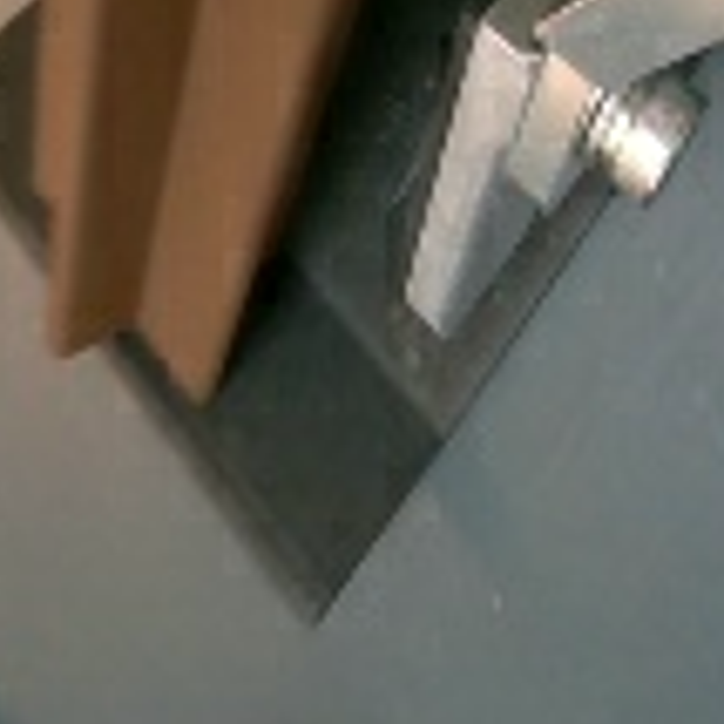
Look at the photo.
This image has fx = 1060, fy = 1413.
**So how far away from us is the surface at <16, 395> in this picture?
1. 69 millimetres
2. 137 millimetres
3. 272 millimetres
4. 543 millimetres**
3

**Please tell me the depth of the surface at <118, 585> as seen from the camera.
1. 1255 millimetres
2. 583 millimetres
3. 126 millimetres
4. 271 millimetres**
4

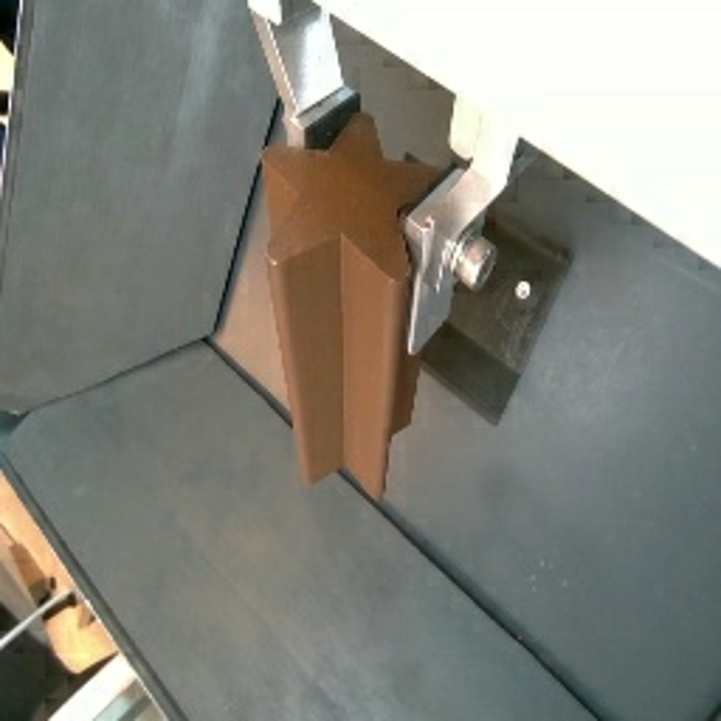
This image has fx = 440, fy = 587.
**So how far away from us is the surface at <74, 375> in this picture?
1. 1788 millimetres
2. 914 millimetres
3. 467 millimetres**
3

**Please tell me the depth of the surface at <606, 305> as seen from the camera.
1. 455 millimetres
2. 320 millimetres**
2

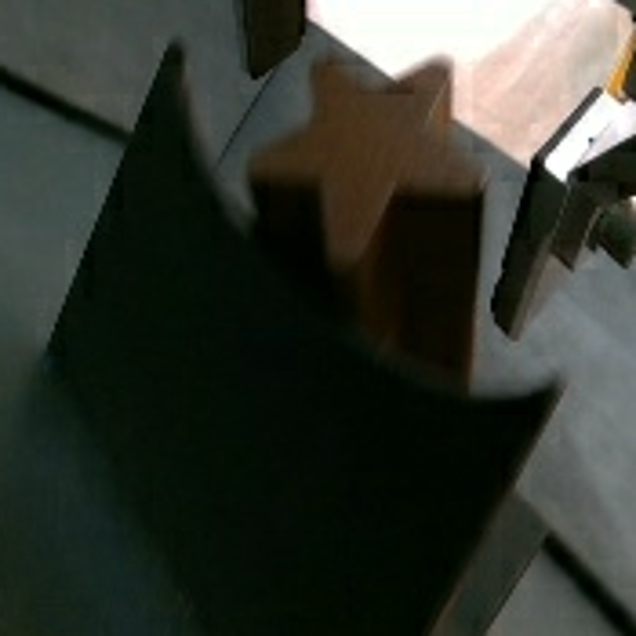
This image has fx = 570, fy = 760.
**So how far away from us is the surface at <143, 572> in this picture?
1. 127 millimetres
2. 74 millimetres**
1

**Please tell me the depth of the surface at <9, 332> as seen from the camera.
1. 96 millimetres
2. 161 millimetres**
2

